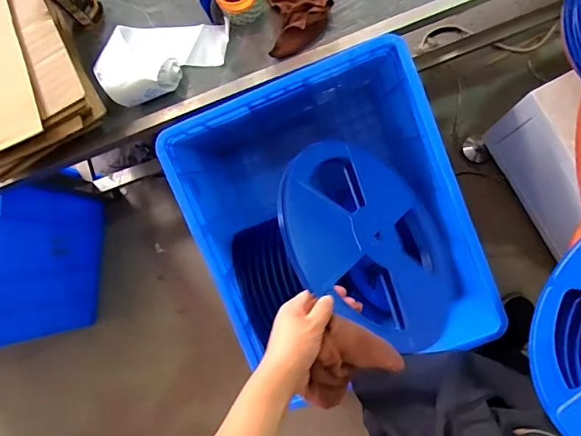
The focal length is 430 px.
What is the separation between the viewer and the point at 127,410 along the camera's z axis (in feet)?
4.272

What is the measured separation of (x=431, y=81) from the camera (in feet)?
4.162

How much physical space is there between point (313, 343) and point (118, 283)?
3.301ft

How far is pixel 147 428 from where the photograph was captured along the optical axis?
1.284m

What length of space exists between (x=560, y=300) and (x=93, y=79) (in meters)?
0.832

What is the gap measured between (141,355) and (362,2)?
1.125 metres

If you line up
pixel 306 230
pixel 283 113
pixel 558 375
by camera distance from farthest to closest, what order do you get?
1. pixel 283 113
2. pixel 306 230
3. pixel 558 375

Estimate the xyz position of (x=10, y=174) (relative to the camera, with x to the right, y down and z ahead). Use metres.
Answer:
(-0.526, -0.082, 0.802)

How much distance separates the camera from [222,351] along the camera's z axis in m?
1.357

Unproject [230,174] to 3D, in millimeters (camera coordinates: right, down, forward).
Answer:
(-157, -114, 1110)

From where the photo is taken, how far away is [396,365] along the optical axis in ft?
1.654

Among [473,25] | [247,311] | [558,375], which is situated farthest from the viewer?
[473,25]

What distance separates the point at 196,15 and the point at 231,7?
11.7 cm

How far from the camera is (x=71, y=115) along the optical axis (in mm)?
767

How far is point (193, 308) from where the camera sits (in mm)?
1336

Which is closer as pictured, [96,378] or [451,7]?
[451,7]

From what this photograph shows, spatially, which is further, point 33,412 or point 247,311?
point 33,412

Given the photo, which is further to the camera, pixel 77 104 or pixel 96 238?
pixel 96 238

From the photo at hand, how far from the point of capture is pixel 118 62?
0.802 meters

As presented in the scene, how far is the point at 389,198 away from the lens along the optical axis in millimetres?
678

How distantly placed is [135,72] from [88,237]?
598 millimetres

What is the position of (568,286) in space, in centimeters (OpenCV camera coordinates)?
(31.4, 7.7, 48.1)

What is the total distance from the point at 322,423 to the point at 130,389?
592 millimetres
